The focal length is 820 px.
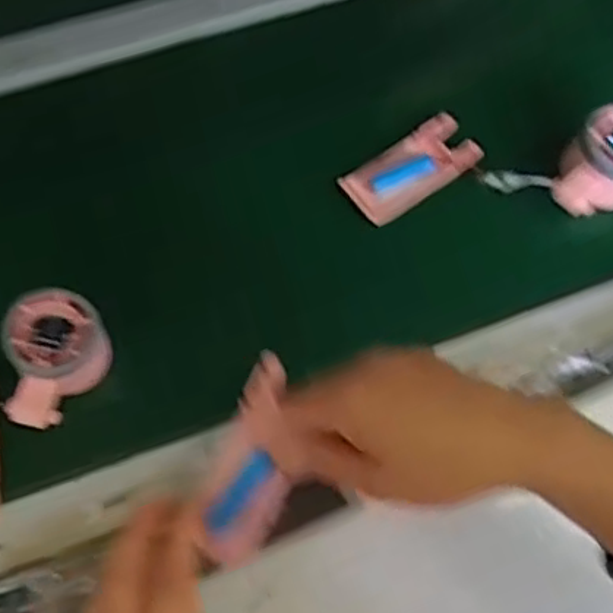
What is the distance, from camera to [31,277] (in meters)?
0.77

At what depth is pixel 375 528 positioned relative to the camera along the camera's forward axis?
0.53 metres

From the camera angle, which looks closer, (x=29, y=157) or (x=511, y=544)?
(x=511, y=544)

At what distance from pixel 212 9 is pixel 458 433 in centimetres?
49.5

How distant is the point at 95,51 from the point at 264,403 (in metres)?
0.42

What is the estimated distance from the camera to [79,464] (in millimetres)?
781

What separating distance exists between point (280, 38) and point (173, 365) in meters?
0.32

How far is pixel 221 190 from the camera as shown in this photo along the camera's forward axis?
0.76m

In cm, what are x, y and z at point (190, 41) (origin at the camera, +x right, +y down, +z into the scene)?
(-10.1, -23.1, 71.2)

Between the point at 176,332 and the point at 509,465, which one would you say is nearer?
the point at 509,465

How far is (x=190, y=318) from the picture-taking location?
78.7cm

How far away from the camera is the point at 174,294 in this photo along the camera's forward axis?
78.5cm

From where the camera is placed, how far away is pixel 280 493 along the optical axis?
0.43 meters

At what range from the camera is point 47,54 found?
710 mm

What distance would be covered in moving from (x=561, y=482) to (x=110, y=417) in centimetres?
52.9

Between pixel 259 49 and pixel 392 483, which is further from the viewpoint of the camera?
pixel 259 49

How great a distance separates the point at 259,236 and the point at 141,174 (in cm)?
12.5

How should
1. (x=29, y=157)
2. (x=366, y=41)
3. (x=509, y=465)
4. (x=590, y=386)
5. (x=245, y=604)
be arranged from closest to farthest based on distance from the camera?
1. (x=509, y=465)
2. (x=245, y=604)
3. (x=590, y=386)
4. (x=366, y=41)
5. (x=29, y=157)

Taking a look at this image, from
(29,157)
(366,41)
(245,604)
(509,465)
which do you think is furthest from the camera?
(29,157)

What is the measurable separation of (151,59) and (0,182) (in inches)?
7.19

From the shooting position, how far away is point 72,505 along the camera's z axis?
1.719ft

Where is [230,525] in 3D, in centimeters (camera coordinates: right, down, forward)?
(-3.9, 11.2, 42.2)

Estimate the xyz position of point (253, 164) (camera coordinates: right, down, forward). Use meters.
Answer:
(-0.048, -0.128, 0.743)
